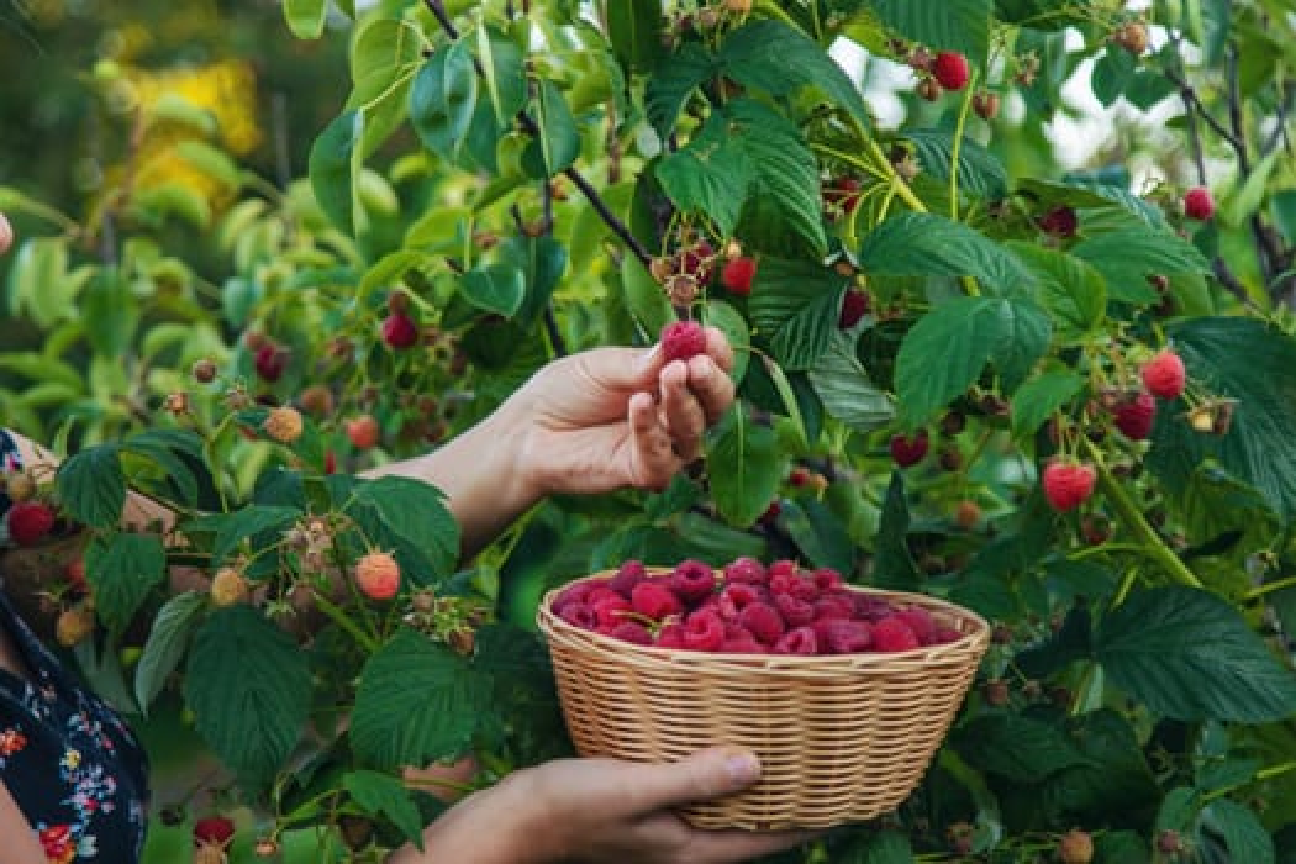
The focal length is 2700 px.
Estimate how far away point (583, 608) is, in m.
1.391
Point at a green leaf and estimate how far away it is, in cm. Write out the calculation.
Position in the image: (248, 692)
Edge pixels: (233, 606), (262, 783)
Size in pixels = sqrt((262 - 233)^2 + (783 - 606)^2) = 179 px
Real size ≈ 9.2 cm
Distance = focal length * real size / size in pixels = 2700 * 9.2 / 179 = 138.8 cm
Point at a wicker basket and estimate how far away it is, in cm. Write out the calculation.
Position in the image: (773, 717)
Edge pixels: (561, 702), (951, 722)
Size in pixels = sqrt((951 - 561)^2 + (722 - 702)^2) = 391 px
Real size ≈ 19.2 cm
Distance = focal length * real size / size in pixels = 2700 * 19.2 / 391 = 132.6 cm
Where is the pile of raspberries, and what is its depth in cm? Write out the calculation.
Position in the image: (744, 608)
Edge pixels: (556, 598), (956, 633)
Size in pixels = sqrt((956 - 556)^2 + (633 - 598)^2) = 402 px
Real size ≈ 20.2 cm
Distance = focal length * real size / size in pixels = 2700 * 20.2 / 402 = 135.7 cm
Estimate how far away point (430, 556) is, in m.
1.400
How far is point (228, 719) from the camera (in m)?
1.370
